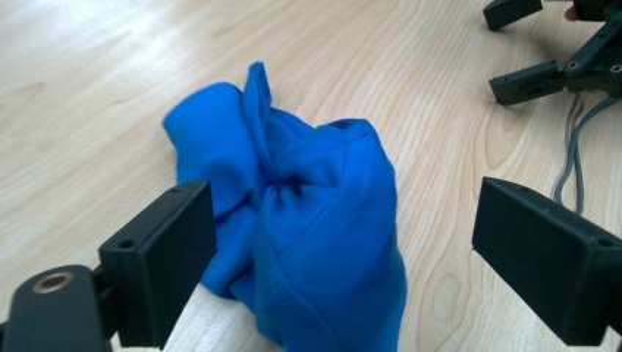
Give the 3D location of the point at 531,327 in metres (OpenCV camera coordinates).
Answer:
(0.110, 0.076, 0.158)

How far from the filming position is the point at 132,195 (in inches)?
6.85

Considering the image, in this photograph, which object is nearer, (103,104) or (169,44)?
(103,104)

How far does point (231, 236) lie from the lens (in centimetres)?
13.5

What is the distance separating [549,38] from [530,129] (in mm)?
128

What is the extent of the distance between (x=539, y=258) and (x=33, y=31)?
32.8cm

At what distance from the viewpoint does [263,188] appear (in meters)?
0.13

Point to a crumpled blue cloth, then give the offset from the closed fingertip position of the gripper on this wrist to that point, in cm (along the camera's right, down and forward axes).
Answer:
(308, 220), offset (-1.0, 0.6, -2.1)

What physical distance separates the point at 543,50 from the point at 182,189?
331 mm

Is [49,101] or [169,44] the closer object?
[49,101]

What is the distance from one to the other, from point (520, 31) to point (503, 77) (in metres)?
0.11

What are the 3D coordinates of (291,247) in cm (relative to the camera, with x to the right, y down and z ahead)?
(-0.6, 2.0, 9.2)

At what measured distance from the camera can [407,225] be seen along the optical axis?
0.18m

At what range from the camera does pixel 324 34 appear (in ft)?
0.86

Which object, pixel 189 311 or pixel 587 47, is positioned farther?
pixel 587 47

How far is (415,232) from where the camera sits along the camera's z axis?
0.18 meters

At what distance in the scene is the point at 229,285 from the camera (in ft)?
0.44

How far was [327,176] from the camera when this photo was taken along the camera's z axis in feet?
0.32
